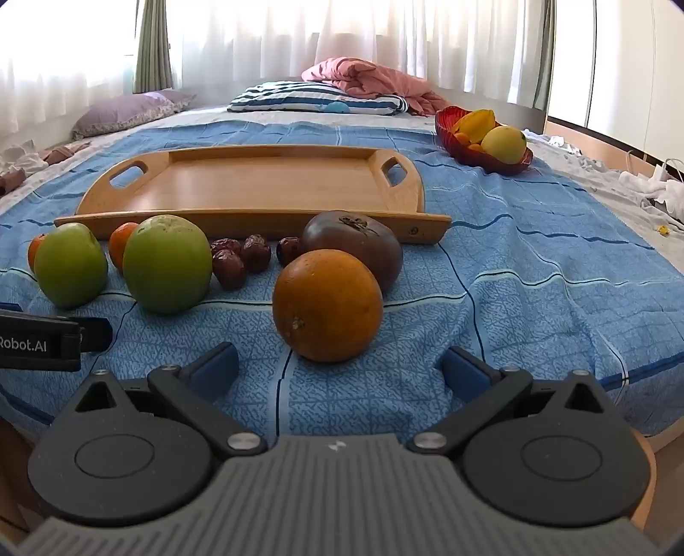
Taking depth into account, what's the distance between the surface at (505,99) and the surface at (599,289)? approximately 180.2 centimeters
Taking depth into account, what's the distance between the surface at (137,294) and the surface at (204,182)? approximately 22.4 centimeters
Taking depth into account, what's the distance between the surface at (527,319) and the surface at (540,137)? approximately 153.1 centimeters
